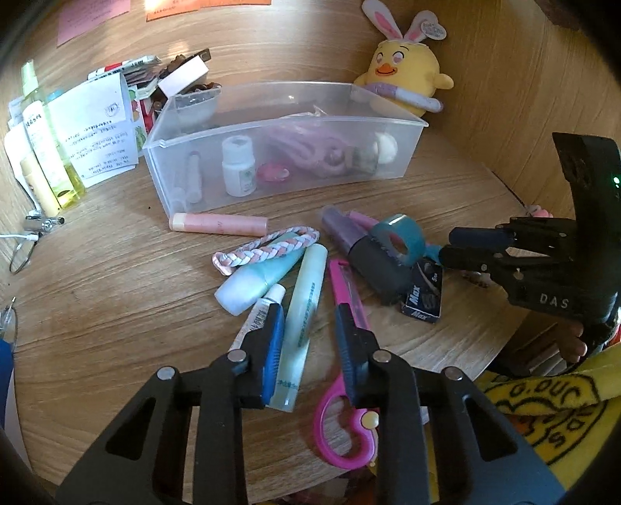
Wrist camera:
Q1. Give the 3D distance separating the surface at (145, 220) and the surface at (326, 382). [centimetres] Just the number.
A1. 20.2

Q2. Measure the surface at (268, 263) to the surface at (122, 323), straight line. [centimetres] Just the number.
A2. 11.5

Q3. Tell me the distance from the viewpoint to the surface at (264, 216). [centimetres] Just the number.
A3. 19.5

